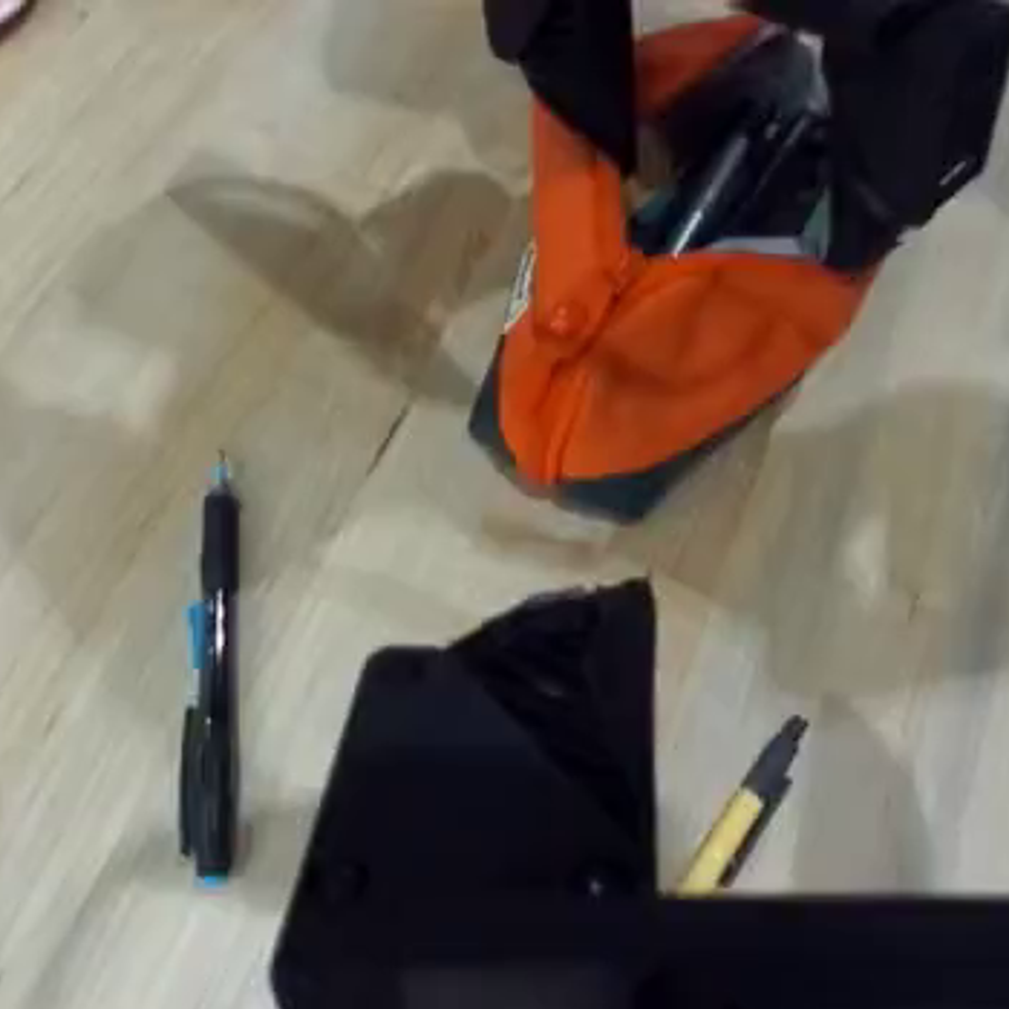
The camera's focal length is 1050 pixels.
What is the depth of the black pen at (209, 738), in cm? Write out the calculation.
Real size ~ 12.9 cm
Opposite edges: (209, 494), (209, 883)
Apparent size = 883 - 494 = 389 px
Depth = focal length * real size / apparent size = 1050 * 12.9 / 389 = 34.8 cm
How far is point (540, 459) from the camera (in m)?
0.352
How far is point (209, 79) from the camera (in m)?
0.434
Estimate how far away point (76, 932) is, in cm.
31.9
